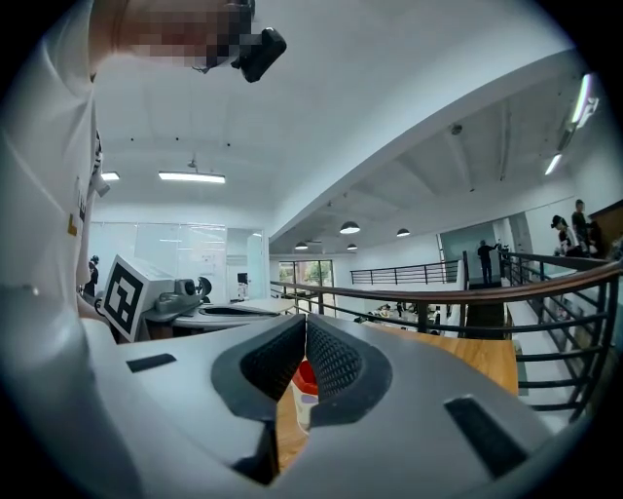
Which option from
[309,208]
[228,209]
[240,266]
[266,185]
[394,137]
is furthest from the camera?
[240,266]

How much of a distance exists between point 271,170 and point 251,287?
3320 mm

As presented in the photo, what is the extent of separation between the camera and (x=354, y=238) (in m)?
8.010

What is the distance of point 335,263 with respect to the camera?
25.438ft

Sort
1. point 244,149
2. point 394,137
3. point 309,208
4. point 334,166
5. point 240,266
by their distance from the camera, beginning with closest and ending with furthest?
point 394,137 < point 334,166 < point 309,208 < point 244,149 < point 240,266

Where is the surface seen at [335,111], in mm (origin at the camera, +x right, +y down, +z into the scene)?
(368, -1825, 1582)

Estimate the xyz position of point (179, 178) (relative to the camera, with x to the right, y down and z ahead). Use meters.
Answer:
(-2.257, -1.162, 1.952)

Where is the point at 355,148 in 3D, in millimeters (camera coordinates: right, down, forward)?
(485, -988, 1308)

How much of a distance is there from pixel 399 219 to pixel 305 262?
4.976m

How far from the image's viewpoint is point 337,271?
25.364 feet

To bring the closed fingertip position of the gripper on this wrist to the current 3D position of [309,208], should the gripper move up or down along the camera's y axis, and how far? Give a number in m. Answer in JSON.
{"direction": "up", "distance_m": 0.629}

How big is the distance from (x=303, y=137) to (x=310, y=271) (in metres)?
5.978

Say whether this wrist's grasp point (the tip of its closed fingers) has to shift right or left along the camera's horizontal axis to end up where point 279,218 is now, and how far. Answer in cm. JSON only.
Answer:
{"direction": "left", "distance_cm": 64.8}

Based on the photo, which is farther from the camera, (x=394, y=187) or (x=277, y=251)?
(x=277, y=251)

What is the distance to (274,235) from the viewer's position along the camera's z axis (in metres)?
3.719

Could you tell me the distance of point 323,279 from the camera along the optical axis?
7648 mm

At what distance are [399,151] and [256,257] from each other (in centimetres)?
395.4

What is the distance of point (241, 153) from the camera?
2.695m

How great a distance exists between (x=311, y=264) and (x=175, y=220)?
5925 mm

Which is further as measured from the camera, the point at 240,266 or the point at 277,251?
the point at 277,251

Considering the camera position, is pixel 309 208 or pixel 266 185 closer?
pixel 309 208

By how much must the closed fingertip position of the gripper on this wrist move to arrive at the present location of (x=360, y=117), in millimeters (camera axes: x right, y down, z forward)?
(566, -1420, 1124)

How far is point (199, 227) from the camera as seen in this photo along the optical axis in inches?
120.46

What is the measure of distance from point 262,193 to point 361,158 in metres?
3.268

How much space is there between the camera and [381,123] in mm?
1020

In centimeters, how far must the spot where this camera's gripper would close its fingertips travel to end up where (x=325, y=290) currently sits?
180.5

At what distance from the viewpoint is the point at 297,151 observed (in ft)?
8.493
